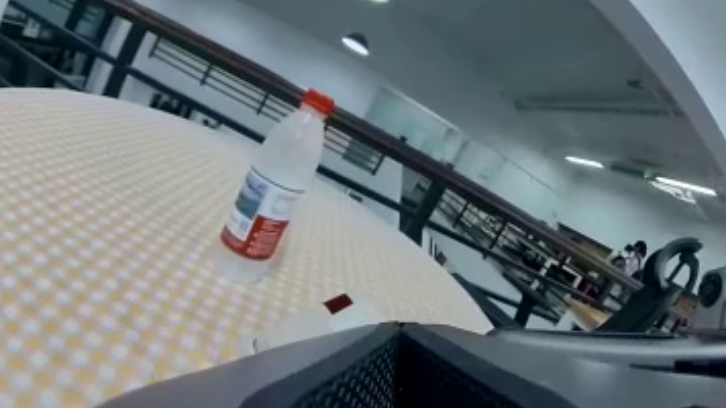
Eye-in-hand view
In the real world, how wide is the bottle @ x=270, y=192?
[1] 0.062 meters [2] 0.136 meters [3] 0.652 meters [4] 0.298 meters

[1]

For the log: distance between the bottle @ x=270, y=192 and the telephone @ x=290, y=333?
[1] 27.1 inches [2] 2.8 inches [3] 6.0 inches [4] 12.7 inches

[3]

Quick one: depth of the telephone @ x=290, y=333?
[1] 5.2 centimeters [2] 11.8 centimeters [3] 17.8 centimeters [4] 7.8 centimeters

[3]

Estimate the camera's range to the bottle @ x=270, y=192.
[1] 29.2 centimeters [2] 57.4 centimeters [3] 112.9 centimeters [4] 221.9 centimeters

[1]

